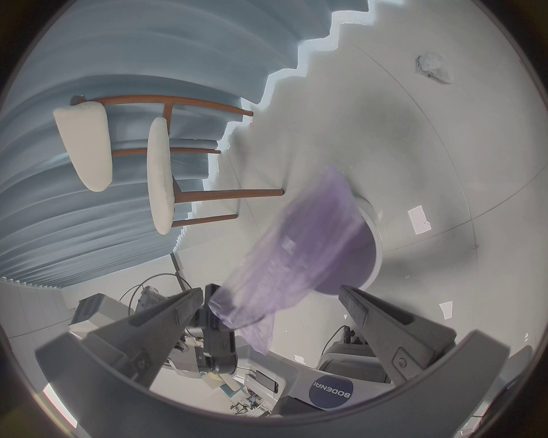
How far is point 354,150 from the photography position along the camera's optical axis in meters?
0.40

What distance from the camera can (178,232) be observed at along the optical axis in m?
1.91

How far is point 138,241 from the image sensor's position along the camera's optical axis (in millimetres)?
1436

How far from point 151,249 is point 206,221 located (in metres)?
2.08

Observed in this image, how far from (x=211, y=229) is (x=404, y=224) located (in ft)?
3.96

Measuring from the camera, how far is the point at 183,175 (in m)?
0.81

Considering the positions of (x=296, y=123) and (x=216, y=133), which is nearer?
(x=296, y=123)

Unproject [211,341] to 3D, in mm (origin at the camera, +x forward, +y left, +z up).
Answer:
(157, 84, -163)

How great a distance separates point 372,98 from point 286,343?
127.1cm

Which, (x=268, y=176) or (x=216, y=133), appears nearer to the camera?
(x=268, y=176)

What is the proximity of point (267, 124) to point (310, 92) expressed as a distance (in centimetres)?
22.8

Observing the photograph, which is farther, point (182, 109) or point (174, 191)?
point (182, 109)

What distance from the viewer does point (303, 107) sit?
1.510 ft

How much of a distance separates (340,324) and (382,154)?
25.85 inches

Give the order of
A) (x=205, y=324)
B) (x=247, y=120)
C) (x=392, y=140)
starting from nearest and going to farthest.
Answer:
1. (x=205, y=324)
2. (x=392, y=140)
3. (x=247, y=120)

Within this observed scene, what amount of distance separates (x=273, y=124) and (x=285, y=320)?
0.99 m

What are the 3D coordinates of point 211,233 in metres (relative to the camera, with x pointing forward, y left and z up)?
(1.179, 0.524, -0.116)

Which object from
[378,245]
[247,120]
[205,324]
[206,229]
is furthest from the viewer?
[206,229]

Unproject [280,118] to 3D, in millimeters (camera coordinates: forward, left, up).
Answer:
(534, -26, 411)

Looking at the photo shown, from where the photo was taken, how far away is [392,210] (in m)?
0.36

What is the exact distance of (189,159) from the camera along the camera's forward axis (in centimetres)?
82.2

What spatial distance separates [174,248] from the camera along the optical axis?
2.52 meters

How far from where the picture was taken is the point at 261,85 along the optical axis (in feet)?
1.62
